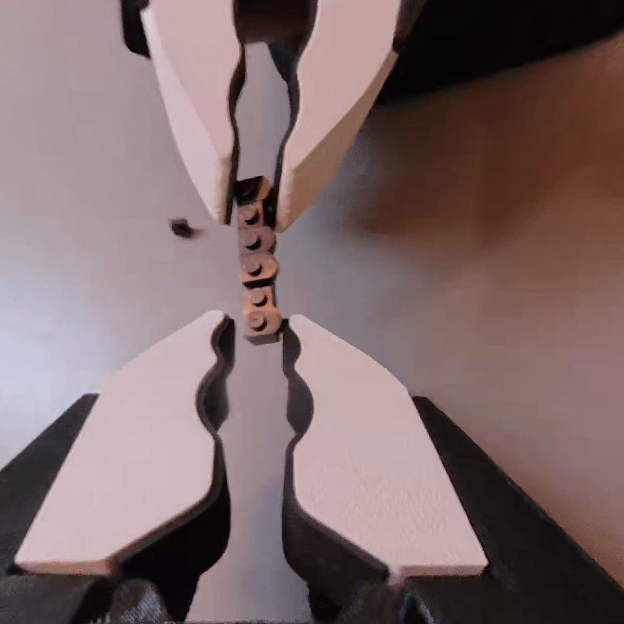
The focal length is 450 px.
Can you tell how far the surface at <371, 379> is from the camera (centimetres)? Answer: 10.1cm.
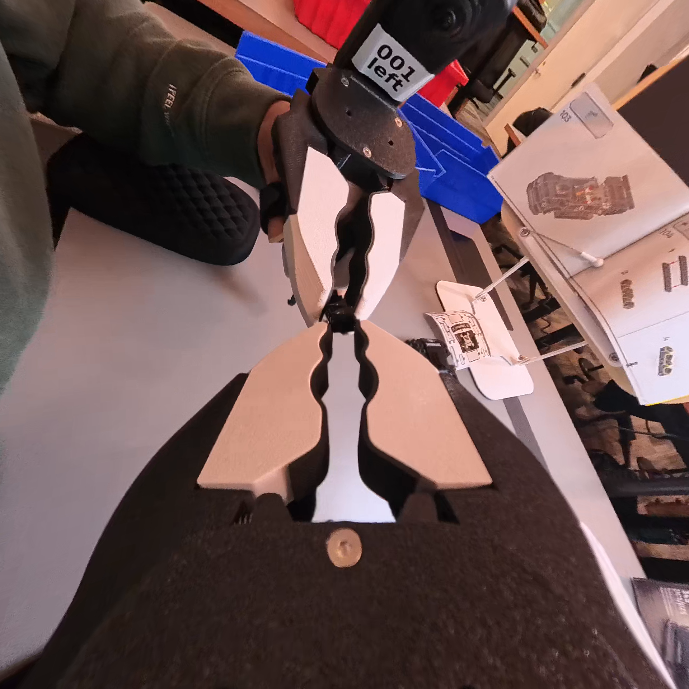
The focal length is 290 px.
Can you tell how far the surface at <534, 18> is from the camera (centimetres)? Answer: 233.6cm.
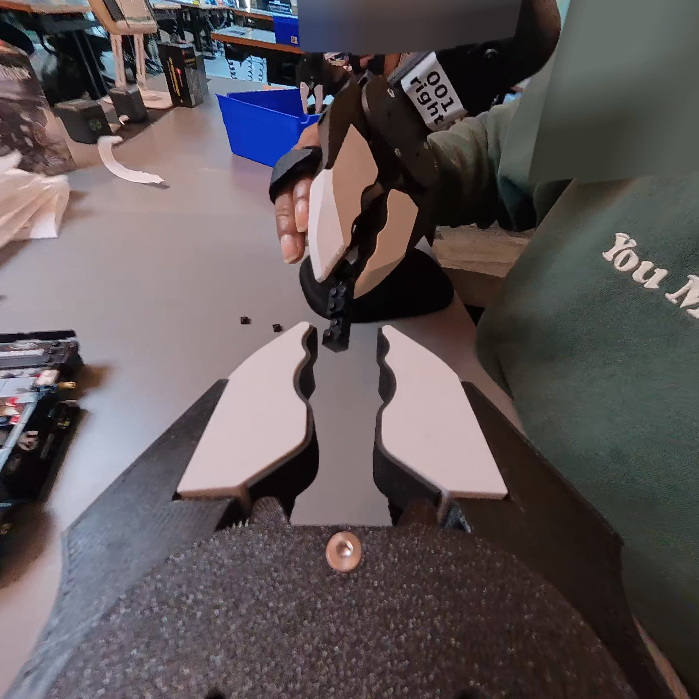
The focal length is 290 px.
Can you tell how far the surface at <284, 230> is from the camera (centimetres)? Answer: 17.8cm.
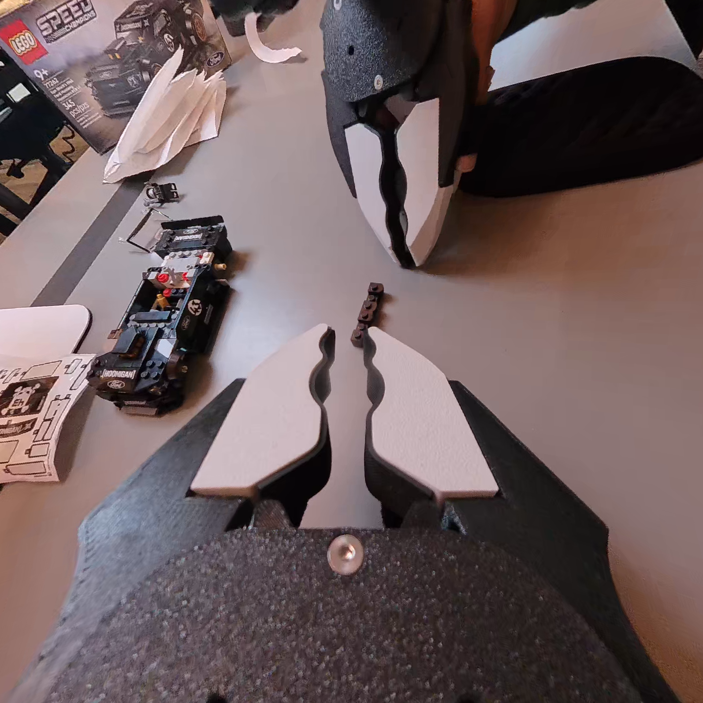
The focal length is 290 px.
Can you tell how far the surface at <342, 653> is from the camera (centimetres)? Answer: 3.9cm.
